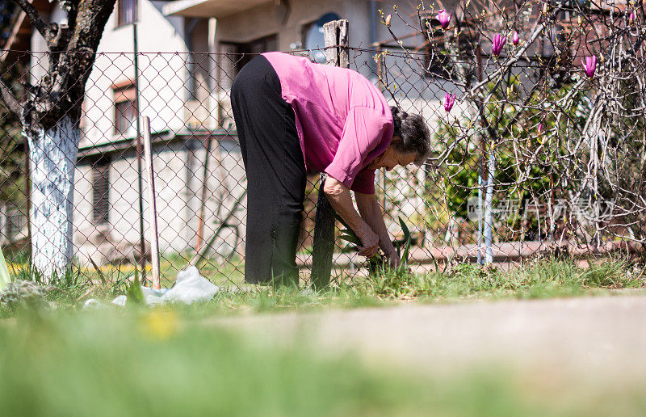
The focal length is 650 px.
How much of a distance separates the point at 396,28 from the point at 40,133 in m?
7.52

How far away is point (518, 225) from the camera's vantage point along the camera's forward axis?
18.9 feet

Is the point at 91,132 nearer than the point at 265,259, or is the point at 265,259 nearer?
the point at 265,259

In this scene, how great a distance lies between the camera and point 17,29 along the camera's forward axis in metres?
16.4

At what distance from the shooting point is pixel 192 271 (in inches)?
124

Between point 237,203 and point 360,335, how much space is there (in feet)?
20.0

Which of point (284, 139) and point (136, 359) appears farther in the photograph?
point (284, 139)

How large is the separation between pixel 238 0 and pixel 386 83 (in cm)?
867

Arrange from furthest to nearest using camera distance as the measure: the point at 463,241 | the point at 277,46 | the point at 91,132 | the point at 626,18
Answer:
the point at 91,132 > the point at 277,46 > the point at 463,241 > the point at 626,18

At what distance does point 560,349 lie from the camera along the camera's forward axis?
4.84 feet

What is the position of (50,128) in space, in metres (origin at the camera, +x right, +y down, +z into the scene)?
(-1.94, -0.57, 4.62)

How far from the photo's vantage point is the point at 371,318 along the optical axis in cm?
165

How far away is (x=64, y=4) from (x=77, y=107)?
718 mm

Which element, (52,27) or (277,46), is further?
(277,46)

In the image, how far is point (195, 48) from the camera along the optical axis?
43.3ft

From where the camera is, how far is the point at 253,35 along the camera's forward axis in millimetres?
12688

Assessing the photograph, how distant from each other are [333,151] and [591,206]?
6.76 feet

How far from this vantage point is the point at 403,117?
328 centimetres

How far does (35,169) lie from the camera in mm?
4664

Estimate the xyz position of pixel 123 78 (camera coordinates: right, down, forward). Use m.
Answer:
(-4.34, -2.82, 14.13)

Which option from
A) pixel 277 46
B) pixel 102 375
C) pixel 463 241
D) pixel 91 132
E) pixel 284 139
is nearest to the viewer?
pixel 102 375

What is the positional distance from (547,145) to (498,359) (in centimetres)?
381

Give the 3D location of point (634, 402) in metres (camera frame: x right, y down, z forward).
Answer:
(0.53, 0.33, 1.11)
